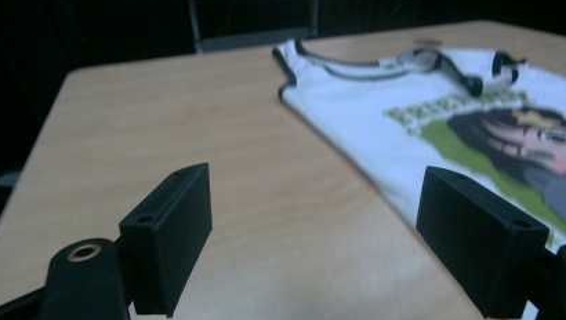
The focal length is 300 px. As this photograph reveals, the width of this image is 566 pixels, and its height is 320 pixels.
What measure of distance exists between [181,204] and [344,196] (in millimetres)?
143

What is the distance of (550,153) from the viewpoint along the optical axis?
0.765 feet

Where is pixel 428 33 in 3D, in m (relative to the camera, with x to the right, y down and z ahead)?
(0.275, -0.238, 0.558)

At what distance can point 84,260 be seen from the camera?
59 millimetres

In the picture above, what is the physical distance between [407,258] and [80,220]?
0.20m

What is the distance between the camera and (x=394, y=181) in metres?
0.20

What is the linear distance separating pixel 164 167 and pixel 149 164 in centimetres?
1.4

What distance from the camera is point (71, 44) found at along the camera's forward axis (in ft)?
3.56

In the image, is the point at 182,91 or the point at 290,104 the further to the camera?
the point at 182,91

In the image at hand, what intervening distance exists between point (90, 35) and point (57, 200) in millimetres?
1685

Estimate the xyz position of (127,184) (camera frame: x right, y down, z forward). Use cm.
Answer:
(-11.1, 1.7, 21.5)

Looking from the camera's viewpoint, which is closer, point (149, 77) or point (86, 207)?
point (86, 207)

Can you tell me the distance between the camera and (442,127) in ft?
0.89

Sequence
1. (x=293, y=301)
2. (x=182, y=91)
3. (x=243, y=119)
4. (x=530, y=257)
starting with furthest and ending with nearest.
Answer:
1. (x=182, y=91)
2. (x=243, y=119)
3. (x=293, y=301)
4. (x=530, y=257)

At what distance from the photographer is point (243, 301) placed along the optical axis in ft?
0.47

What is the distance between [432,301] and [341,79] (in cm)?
28.0

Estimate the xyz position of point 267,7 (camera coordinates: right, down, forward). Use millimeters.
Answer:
(-94, -912, 1783)

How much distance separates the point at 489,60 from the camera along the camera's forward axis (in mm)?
378

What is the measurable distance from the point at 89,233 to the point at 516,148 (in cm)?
31.8

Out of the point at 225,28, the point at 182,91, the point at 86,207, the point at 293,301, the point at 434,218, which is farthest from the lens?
the point at 225,28

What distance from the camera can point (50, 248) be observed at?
6.70 inches

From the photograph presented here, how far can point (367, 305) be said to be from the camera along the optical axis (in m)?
0.14

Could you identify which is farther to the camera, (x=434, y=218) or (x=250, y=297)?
(x=250, y=297)
